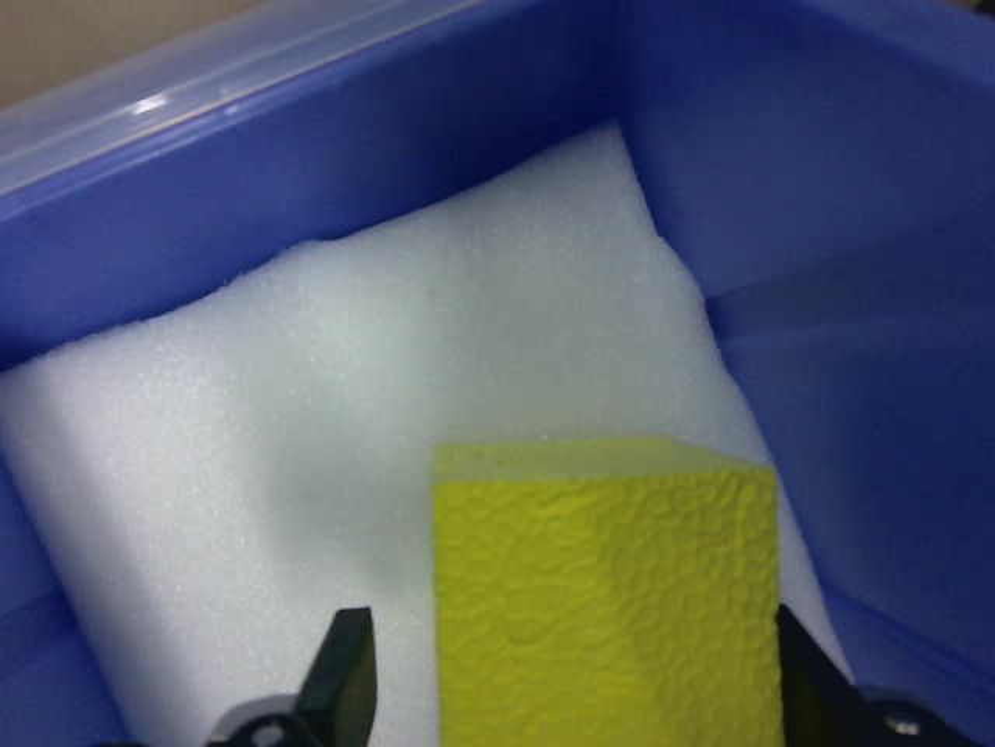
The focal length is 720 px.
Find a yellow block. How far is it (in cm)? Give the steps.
Pixel: (608, 607)
Endpoints: (436, 592), (778, 592)
Span in the image = 778 - 436 = 342 px
Real span ≈ 5.8 cm
Distance from the camera = focal length * real span / span in the image = 720 * 5.8 / 342 = 12.2 cm
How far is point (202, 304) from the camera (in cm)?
17.5
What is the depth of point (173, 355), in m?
0.17
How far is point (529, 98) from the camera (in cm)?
16.8
